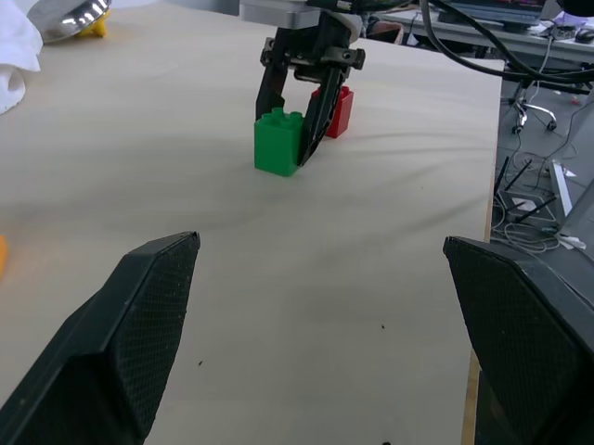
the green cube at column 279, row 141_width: 34mm
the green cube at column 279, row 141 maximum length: 50mm
